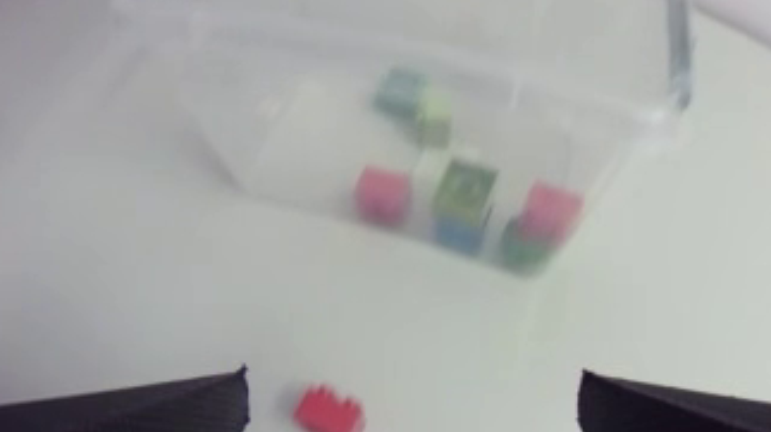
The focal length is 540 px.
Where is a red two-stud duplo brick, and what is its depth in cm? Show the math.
Position in the image: (328, 414)
Endpoints: (300, 399), (362, 430)
Size in pixels = √((362 - 300)² + (430 - 399)²) = 69 px
Physical size ≈ 3.6 cm
Distance = focal length · physical size / size in pixels = 540 · 3.6 / 69 = 28.2 cm
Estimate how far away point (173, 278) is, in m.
0.343
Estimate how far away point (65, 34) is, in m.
0.498
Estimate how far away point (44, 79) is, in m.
0.458
